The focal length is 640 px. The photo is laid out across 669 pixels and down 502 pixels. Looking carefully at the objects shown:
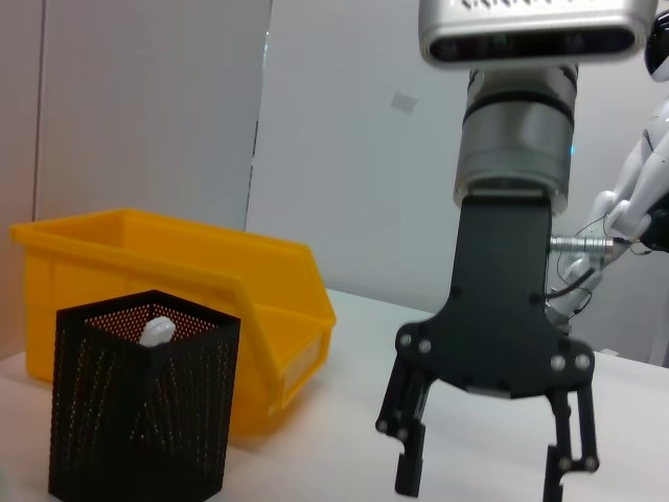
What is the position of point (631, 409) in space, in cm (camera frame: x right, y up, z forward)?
(28.9, -14.8, 61.1)

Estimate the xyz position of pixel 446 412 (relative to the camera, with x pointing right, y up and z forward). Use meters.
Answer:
(0.102, -0.136, 0.545)

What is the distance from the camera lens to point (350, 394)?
0.551 m

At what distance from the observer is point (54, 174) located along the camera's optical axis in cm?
53.6

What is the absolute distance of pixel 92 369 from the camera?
1.082 feet

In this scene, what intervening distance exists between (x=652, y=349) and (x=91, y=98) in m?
2.282

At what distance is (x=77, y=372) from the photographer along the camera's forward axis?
33.6 centimetres

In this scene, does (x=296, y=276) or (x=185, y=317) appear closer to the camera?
(x=185, y=317)

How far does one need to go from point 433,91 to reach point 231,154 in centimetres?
27.1

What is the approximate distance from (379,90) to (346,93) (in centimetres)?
4.5

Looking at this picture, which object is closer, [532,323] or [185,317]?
[532,323]

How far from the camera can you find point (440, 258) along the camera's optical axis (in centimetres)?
85.2

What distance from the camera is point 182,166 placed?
717mm

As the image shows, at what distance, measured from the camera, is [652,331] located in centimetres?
233.5

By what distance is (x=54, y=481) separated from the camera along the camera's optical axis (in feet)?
1.183

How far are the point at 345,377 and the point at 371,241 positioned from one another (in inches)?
12.35

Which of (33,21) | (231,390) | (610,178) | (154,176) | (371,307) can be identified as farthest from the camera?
(610,178)

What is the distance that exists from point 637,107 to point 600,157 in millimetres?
208

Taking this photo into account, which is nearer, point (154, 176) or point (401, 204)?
point (154, 176)

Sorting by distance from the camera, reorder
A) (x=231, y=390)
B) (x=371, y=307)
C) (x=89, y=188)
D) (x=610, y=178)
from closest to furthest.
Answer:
(x=231, y=390) → (x=89, y=188) → (x=371, y=307) → (x=610, y=178)

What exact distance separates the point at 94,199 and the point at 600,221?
1767mm

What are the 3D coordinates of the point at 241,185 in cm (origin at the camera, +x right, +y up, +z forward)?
(-11.7, 9.3, 87.0)

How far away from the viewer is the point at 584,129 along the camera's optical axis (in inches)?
92.10
